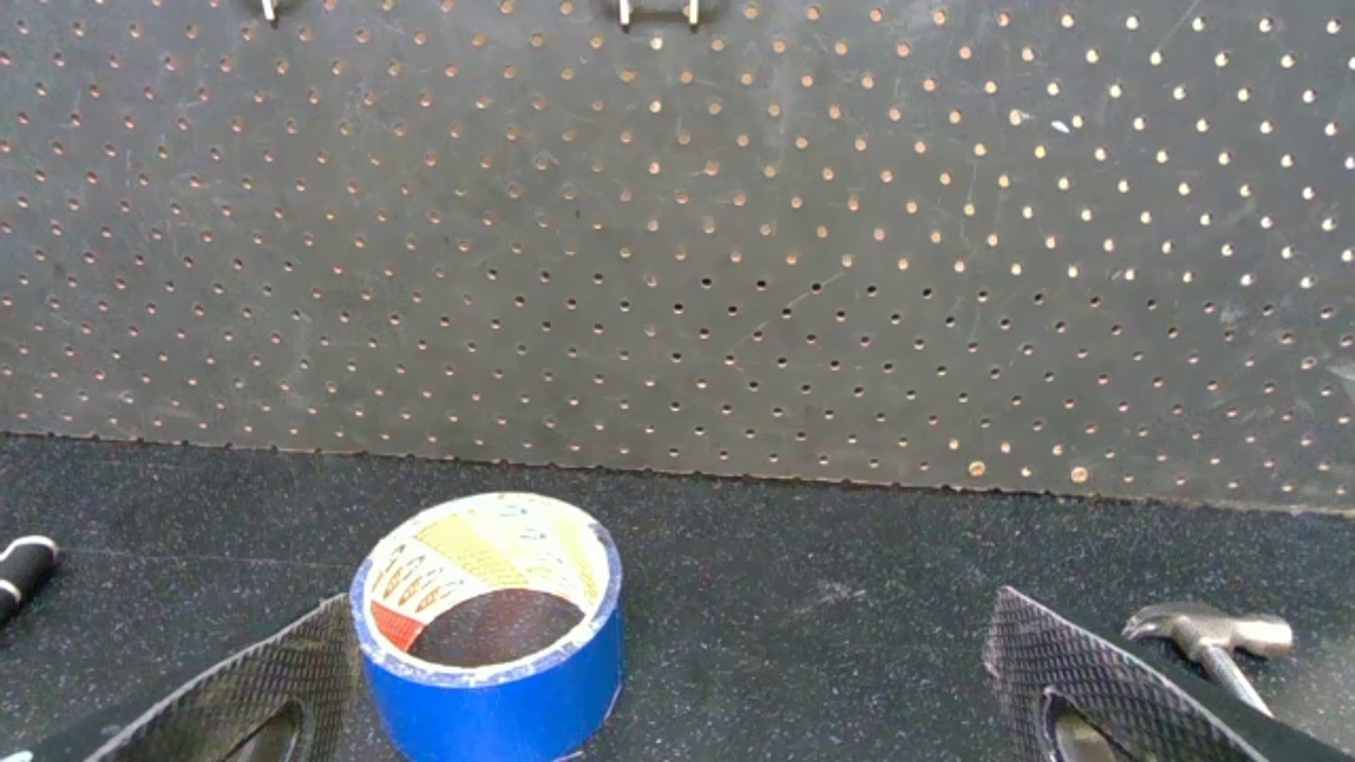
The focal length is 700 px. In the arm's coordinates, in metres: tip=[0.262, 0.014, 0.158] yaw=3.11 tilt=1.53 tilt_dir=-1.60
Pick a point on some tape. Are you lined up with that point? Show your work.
Tape: pixel (492, 623)
Spot straight below the gripper: below the image
Gap right in the image ~ -0.074 m
Gap up in the image ~ 0.124 m
Image right, in the arm's axes = (cos(yaw), sin(yaw)) = (cos(3.11), sin(3.11)) = (-1.000, 0.032)
Image up, in the arm's axes = (-sin(yaw), cos(yaw)) = (-0.032, -1.000)
Move = gap right * image right + gap up * image up = -0.074 * (-1.000, 0.032) + 0.124 * (-0.032, -1.000) = (0.070, -0.126) m
New position = tip + move = (0.262, 0.014) + (0.070, -0.126) = (0.332, -0.112) m
Length of the move = sqrt(0.070**2 + (-0.126)**2) = 0.144 m
Lined up (within 0.02 m)? 0.144 >= 0.02, so no
